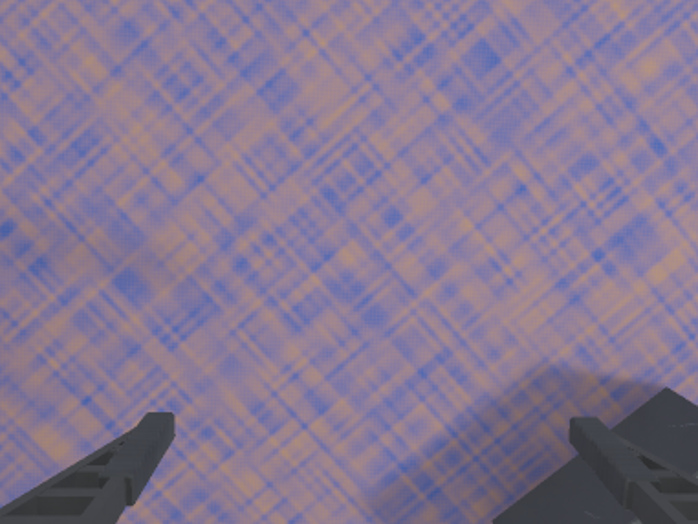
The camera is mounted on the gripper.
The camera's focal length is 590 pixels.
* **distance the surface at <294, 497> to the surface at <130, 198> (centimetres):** 16.1
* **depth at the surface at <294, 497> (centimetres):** 28.6
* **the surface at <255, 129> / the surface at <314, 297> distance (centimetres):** 8.1
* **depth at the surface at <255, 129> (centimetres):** 26.3
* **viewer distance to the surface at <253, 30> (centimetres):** 25.7
